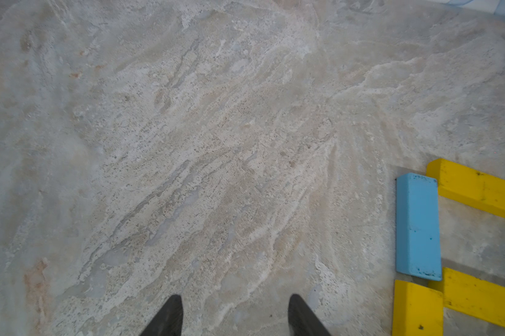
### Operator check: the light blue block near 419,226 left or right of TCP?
right

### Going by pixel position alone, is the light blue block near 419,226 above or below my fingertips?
above

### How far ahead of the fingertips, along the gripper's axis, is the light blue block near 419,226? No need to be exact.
9 cm

